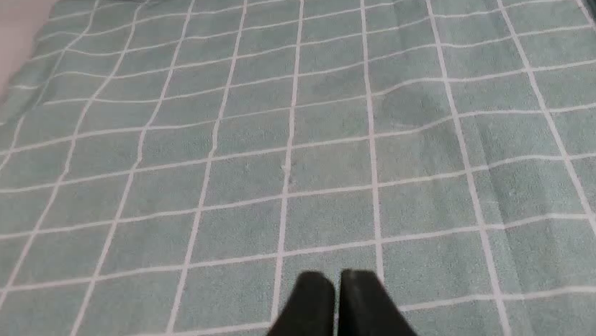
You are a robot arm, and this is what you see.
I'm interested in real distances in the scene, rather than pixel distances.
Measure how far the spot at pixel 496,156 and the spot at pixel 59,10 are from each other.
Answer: About 43.4 centimetres.
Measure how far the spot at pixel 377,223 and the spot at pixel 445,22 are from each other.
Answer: About 18.4 centimetres.
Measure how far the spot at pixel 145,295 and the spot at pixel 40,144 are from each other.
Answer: About 17.1 centimetres.
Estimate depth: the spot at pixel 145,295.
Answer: About 31.5 centimetres.
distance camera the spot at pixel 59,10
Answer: About 59.2 centimetres.
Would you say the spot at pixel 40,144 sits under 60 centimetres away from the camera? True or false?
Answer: True.
